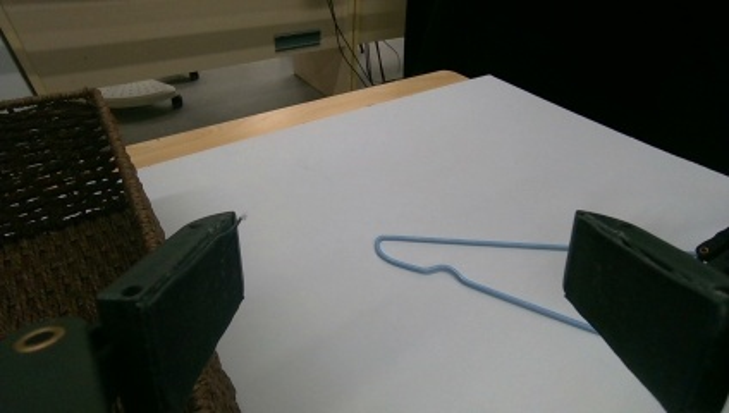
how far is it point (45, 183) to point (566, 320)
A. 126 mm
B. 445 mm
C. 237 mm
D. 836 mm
B
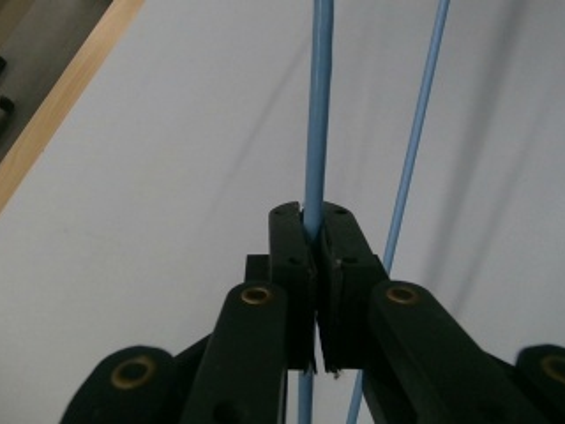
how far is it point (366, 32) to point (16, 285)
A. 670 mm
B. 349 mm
B
